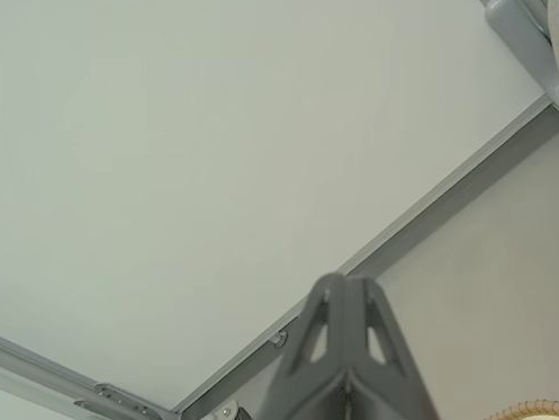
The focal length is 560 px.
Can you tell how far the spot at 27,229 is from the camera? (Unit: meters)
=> In camera coordinates, the spot at 27,229 has a depth of 0.910 m.
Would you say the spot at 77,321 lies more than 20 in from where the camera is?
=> Yes
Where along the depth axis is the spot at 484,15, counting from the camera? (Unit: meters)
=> In camera coordinates, the spot at 484,15 has a depth of 0.719 m.
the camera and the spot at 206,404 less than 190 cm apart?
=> Yes
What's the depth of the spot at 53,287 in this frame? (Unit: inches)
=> The spot at 53,287 lies at roughly 38.4 in from the camera.
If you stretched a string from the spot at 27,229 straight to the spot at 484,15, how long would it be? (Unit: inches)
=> Measured point to point, the spot at 27,229 and the spot at 484,15 are 29.5 in apart.
